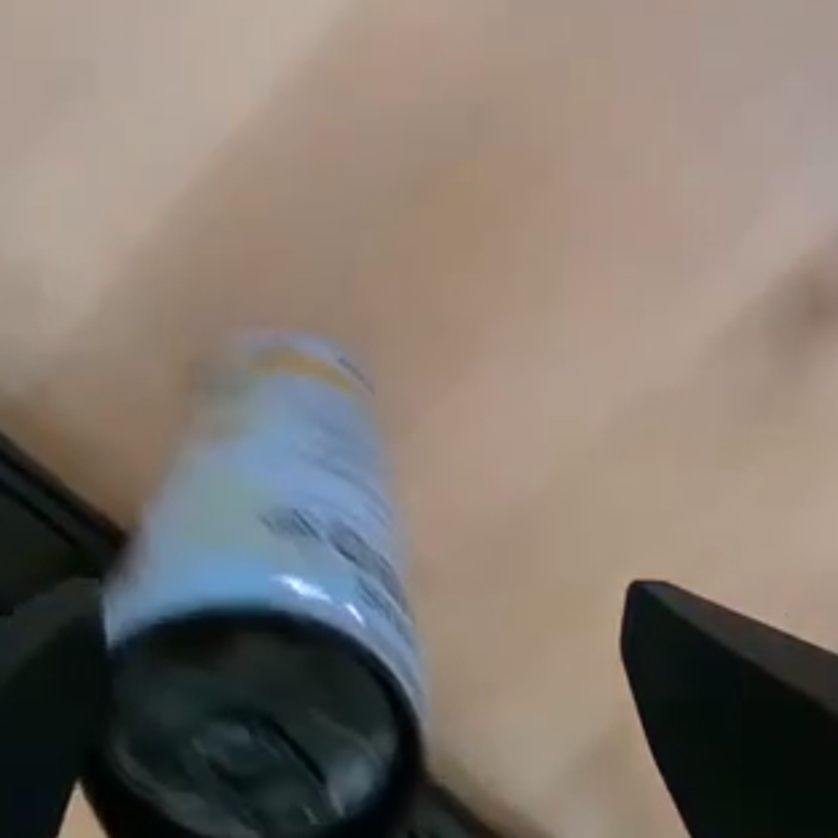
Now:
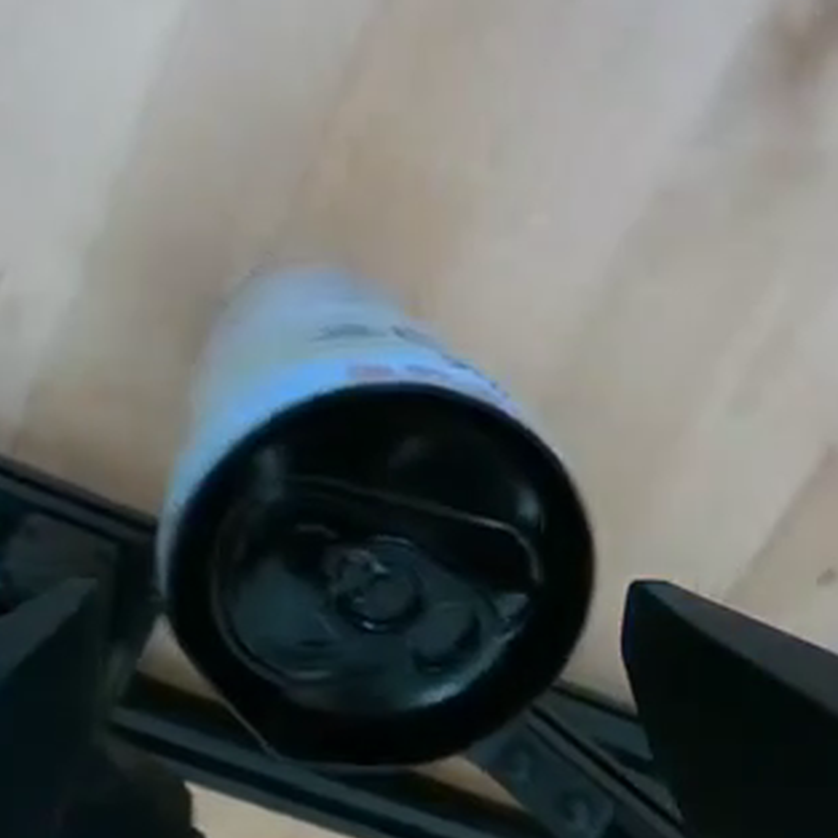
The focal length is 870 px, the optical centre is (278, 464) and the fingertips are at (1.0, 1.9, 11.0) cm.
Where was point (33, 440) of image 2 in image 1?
[23, 416]
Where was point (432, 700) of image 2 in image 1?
out of view
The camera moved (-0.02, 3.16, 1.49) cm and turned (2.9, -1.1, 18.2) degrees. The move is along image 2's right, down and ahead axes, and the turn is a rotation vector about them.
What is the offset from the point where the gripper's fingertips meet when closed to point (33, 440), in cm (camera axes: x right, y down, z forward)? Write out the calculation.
In image 1: (23, 416)
Lens distortion: small
Corrected for the turn = (23, 416) rotated by (-2.9, 1.1, -18.2) degrees = (45, 538)
Shift in y = 538 - 440 = 98 px
Pixels from centre = 538 - 464 = 74 px
Depth = (focal length * move down - pixels from centre * move ahead) / shift = (870 * 3.16 - 74 * 1.49) / 98 = (2749.2 - 110.26) / 98 = 2638.94 / 98 = 26.9 cm
Right of the camera = (x - centre x) * depth / focal length = (33 - 278) * 26.9 / 870 = -7.6 cm
Down from the camera = (y - centre y) * depth / focal length = (440 - 464) * 26.9 / 870 = -0.7 cm
Offset = (right, down, depth) - fingertips = (-7.6, -0.7, 26.9) - (1.0, 1.9, 11.0) = (-8.6, -2.6, 15.9) cm
Between the fingers? no
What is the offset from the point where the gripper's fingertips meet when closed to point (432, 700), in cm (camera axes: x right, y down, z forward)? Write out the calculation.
In image 1: out of view, so can't triangulate
Depth by eye: about 11.4 cm
Right of the camera = (x - centre x) * depth / focal length = (432 - 278) * 11.4 / 870 = 2.0 cm
Down from the camera = (y - centre y) * depth / focal length = (700 - 464) * 11.4 / 870 = 3.1 cm
Offset = (right, down, depth) - fingertips = (2.0, 3.1, 11.4) - (1.0, 1.9, 11.0) = (1.0, 1.2, 0.4) cm
Between the fingers? maybe
